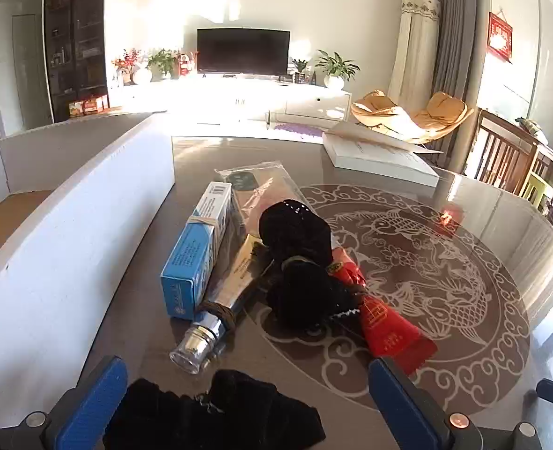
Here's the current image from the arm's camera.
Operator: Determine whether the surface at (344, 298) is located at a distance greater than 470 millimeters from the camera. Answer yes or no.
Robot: no
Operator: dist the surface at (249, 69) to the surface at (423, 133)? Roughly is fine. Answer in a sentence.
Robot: The surface at (249, 69) and the surface at (423, 133) sit about 1734 millimeters from each other.
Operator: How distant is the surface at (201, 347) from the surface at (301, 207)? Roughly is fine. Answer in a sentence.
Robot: The surface at (301, 207) and the surface at (201, 347) sit about 145 millimeters from each other.
